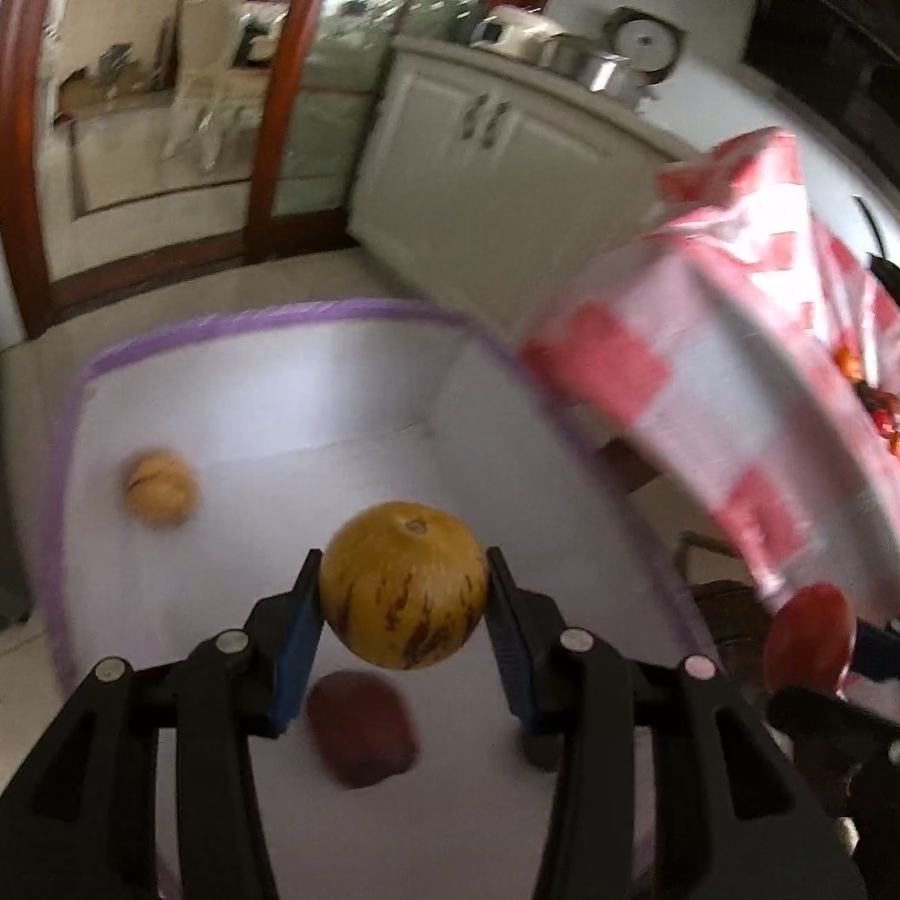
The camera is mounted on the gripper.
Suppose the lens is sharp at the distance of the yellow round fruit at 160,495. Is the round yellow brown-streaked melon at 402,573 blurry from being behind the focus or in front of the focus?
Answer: in front of the focus
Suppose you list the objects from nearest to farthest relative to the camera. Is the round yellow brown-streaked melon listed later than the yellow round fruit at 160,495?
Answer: no
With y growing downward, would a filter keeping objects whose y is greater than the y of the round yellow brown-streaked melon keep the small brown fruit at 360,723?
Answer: yes
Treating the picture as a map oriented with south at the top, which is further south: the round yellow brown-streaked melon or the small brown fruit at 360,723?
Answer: the round yellow brown-streaked melon
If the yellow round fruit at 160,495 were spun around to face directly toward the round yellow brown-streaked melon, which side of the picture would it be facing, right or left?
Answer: right
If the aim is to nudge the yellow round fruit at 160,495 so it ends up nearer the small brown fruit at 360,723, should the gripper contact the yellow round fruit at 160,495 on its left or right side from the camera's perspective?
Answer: left
